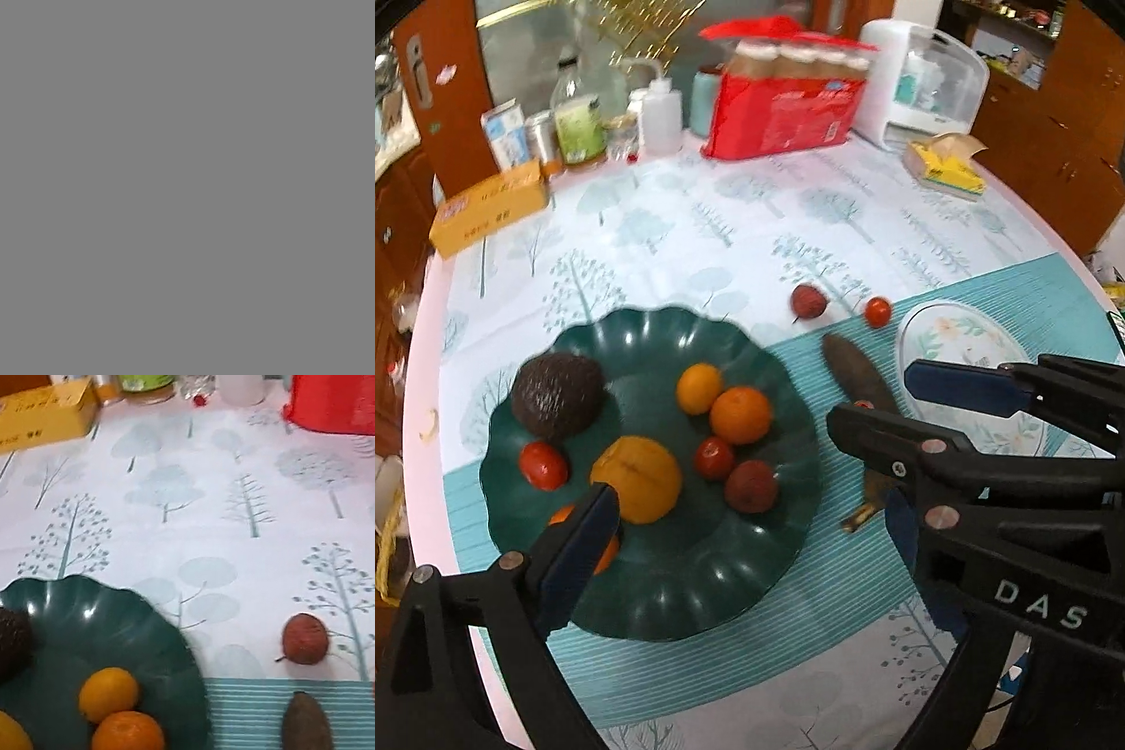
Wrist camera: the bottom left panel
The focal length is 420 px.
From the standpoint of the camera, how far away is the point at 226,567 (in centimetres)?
32.1

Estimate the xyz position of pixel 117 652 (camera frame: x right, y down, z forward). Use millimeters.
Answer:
(-45, 57, 262)

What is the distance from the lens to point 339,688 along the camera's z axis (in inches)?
9.61

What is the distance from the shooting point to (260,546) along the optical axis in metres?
0.334

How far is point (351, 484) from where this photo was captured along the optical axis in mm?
390

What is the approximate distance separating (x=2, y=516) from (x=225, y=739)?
12.36 inches

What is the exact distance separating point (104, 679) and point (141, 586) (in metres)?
0.101

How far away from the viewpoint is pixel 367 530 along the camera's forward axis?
1.127ft

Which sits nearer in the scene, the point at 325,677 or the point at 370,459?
the point at 325,677

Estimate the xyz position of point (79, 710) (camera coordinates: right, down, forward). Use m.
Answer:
(-0.066, 0.089, 0.238)

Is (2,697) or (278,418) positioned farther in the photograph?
(278,418)

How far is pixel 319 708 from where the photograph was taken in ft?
0.706

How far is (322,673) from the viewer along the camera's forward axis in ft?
0.828

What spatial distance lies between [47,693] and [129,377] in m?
0.429

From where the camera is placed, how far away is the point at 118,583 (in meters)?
0.317

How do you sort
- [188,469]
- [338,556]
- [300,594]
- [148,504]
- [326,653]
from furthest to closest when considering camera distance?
[188,469] > [148,504] > [338,556] > [300,594] > [326,653]

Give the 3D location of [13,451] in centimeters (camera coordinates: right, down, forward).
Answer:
(-21.5, -15.5, 50.3)

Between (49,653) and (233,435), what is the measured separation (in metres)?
0.320

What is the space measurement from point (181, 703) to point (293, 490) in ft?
0.792

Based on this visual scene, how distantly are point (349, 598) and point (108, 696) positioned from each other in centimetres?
18.7

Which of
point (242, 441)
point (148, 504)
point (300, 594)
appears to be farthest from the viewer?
point (242, 441)

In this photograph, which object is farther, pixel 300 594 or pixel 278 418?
pixel 278 418

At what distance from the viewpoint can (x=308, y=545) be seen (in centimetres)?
33.4
